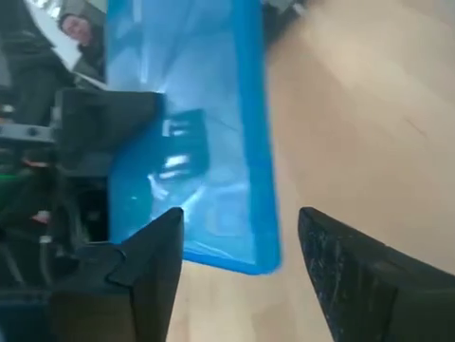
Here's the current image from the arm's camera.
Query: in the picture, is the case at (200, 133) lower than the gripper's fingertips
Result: no
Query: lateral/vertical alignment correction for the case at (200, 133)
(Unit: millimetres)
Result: left: 19 mm / up: 22 mm
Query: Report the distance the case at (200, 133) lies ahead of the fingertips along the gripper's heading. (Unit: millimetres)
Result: 41 mm
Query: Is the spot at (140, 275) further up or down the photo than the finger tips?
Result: down
